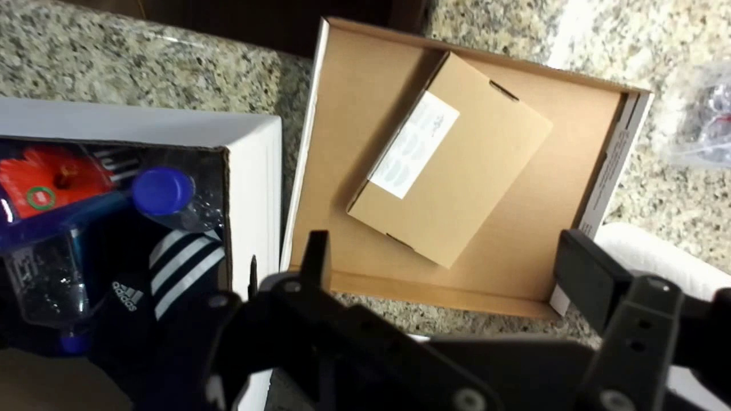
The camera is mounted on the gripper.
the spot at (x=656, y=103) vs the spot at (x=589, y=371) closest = spot at (x=589, y=371)
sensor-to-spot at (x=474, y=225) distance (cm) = 55.0
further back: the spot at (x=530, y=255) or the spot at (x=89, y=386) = spot at (x=530, y=255)
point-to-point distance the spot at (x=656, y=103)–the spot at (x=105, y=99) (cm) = 68.8
